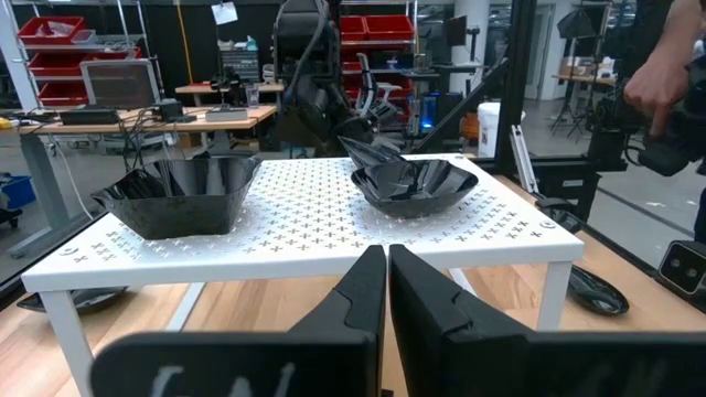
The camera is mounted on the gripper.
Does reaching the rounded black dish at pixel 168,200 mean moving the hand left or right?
left
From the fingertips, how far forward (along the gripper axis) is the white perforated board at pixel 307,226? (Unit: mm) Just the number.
123
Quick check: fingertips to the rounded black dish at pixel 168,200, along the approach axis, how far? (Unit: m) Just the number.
0.089
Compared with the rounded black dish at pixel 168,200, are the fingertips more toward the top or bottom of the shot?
bottom
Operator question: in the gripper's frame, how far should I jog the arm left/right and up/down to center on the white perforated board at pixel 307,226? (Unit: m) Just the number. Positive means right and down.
-0.043, 0.042
